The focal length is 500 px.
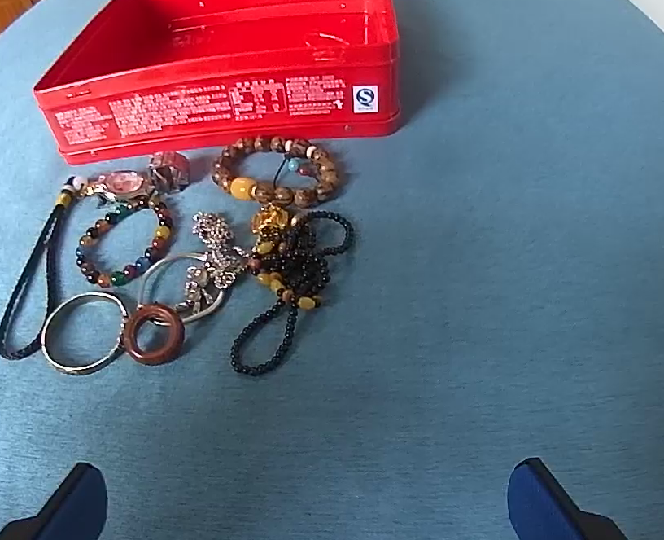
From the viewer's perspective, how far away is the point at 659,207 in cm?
25.6

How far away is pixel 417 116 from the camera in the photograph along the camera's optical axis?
31.6 centimetres

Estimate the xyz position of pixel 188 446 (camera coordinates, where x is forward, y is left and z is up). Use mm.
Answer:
(178, 55, -67)

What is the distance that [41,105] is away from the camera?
271 millimetres

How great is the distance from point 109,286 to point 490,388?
0.604 feet

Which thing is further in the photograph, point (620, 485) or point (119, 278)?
point (119, 278)

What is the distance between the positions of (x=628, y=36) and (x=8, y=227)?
23.93 inches

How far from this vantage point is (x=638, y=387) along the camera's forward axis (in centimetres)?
18.3

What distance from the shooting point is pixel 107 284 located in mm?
232

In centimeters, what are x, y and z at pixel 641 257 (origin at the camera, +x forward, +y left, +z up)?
(23.0, -16.5, 1.0)

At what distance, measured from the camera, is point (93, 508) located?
0.091 m

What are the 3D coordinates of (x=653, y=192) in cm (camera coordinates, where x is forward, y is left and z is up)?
(26.5, -20.1, 5.3)

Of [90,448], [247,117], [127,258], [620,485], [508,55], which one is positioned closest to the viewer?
[620,485]

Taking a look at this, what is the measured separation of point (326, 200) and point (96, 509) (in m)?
0.199

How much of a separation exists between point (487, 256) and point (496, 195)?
48 mm

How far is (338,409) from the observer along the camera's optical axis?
0.187 m

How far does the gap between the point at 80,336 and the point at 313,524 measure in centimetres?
14.0

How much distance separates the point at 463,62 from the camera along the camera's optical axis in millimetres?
369

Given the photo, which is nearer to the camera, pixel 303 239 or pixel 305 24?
pixel 303 239

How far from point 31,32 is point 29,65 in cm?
15.5

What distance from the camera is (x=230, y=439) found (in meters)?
0.180

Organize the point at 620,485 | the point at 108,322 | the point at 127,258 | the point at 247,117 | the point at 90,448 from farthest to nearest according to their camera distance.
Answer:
the point at 247,117, the point at 127,258, the point at 108,322, the point at 90,448, the point at 620,485

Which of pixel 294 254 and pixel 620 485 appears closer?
pixel 620 485
